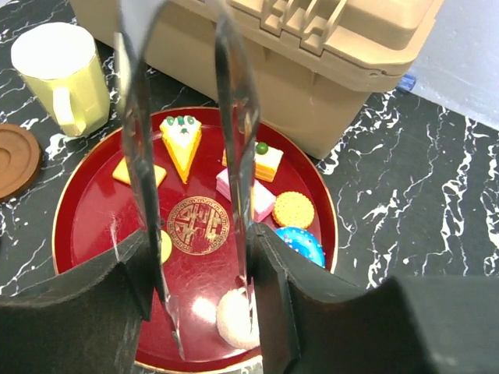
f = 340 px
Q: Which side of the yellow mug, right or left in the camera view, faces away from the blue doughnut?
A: left
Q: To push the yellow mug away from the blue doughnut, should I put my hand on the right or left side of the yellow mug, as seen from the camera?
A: right
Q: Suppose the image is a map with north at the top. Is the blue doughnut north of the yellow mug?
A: no
